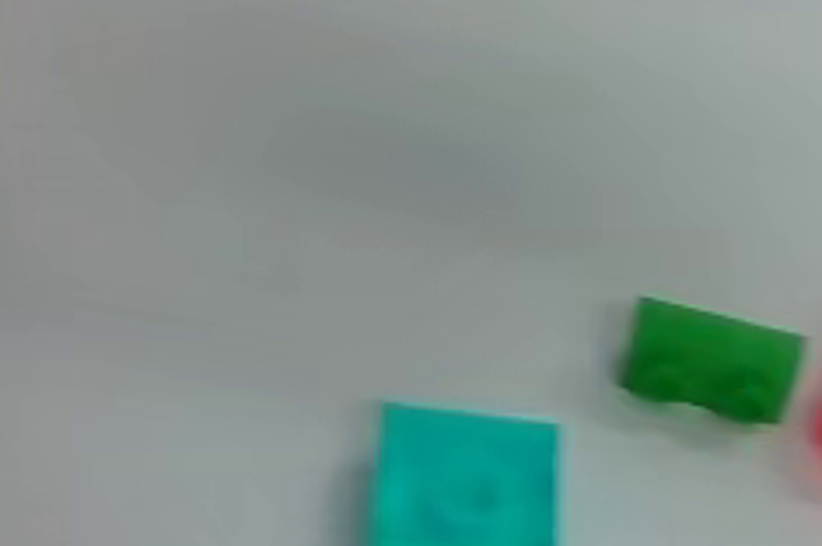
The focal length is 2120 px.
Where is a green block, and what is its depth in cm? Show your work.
Location: (711, 362)
Opposite edges: (631, 344), (790, 384)
Span in the image = √((790 - 631)² + (384 - 344)²) = 164 px
Real span ≈ 3.0 cm
Distance from the camera = focal length · real span / span in the image = 2120 · 3.0 / 164 = 38.8 cm
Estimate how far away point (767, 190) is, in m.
0.434
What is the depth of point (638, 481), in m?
0.378
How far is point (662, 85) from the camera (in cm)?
45.1
